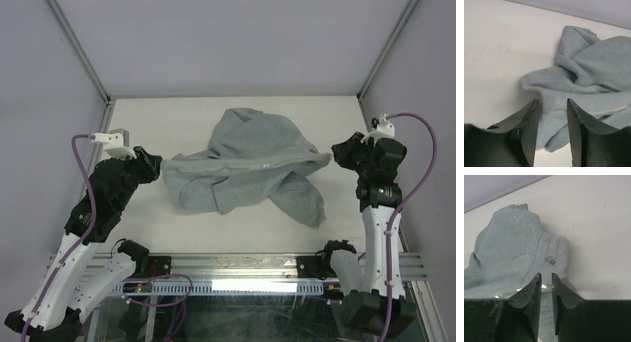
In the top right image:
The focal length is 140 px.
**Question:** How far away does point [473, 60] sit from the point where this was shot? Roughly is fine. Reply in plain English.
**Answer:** The z-distance from the camera to point [473, 60] is 43 cm.

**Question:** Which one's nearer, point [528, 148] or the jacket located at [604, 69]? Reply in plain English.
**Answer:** In this photo, of point [528, 148] and the jacket located at [604, 69], the one closer to the camera is point [528, 148].

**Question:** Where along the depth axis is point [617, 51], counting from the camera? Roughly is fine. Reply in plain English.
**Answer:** From the viewpoint of this photo, point [617, 51] is 47 cm away.

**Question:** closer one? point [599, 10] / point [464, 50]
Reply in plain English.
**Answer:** Between point [599, 10] and point [464, 50], the one closer to the camera is point [464, 50].

